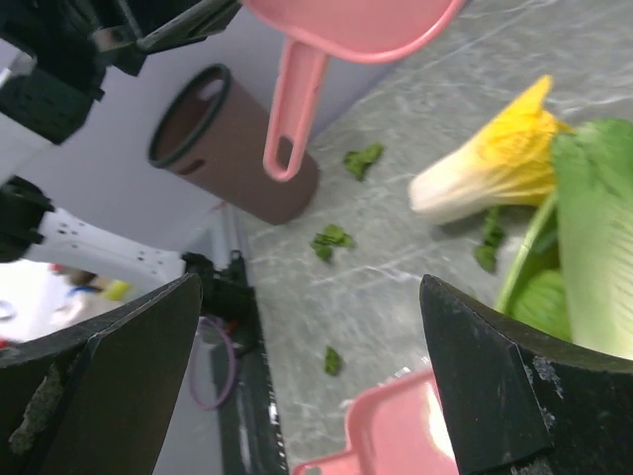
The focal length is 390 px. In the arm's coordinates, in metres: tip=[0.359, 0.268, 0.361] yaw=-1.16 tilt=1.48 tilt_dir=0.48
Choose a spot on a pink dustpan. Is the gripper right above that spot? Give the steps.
Pink dustpan: at (352, 30)
Going straight down, the gripper lands at: (532, 410)
Gap right in the picture ≈ 0.041 m, after correcting for the viewing angle (in raw pixels, the point is left of the landing spot)
Gap up in the picture ≈ 0.096 m
Picture right, in the arm's axes = (cos(yaw), sin(yaw)) = (cos(-1.16), sin(-1.16)) = (0.399, -0.917)
Picture up, in the arm's axes = (-sin(yaw), cos(yaw)) = (0.917, 0.399)
Move = gap right × picture right + gap up × picture up = 0.041 × (0.399, -0.917) + 0.096 × (0.917, 0.399) = (0.104, 0.001) m
Target = tip + move = (0.359, 0.268) + (0.104, 0.001) = (0.463, 0.269) m
Length of the move = √(0.104² + 0.001²) = 0.104 m
Lined up (within 0.02 m)? 0.104 ≥ 0.02, so no
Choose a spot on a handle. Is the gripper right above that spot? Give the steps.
Handle: at (304, 63)
Going straight down, the gripper lands at: (532, 410)
Gap right in the picture ≈ 0.011 m, after correcting for the viewing angle (in raw pixels, the point is left of the landing spot)
Gap up in the picture ≈ 0.103 m
Picture right, in the arm's axes = (cos(yaw), sin(yaw)) = (cos(-1.16), sin(-1.16)) = (0.399, -0.917)
Picture up, in the arm's axes = (-sin(yaw), cos(yaw)) = (0.917, 0.399)
Move = gap right × picture right + gap up × picture up = 0.011 × (0.399, -0.917) + 0.103 × (0.917, 0.399) = (0.099, 0.031) m
Target = tip + move = (0.359, 0.268) + (0.099, 0.031) = (0.458, 0.299) m
Length of the move = √(0.099² + 0.031²) = 0.104 m
Lined up (within 0.02 m)? 0.104 ≥ 0.02, so no
